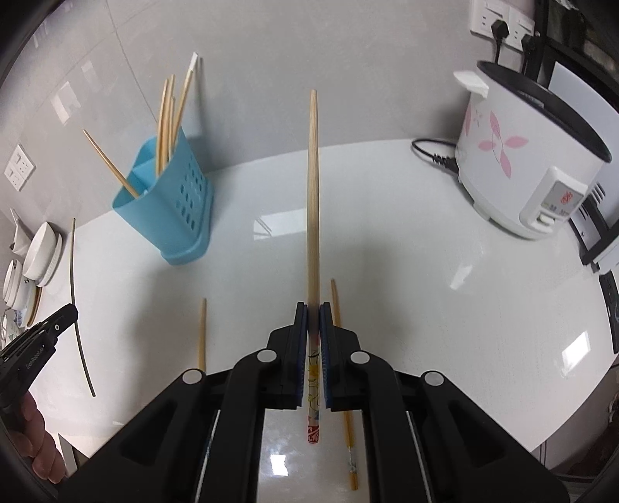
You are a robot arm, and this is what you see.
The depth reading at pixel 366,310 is 25 cm.
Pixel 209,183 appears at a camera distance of 36 cm.
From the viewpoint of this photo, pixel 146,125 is 28 cm away.
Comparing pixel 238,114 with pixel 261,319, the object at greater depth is pixel 238,114.
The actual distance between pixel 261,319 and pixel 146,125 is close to 36 cm.
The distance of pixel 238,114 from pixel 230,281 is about 25 cm.
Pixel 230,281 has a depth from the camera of 29 cm.
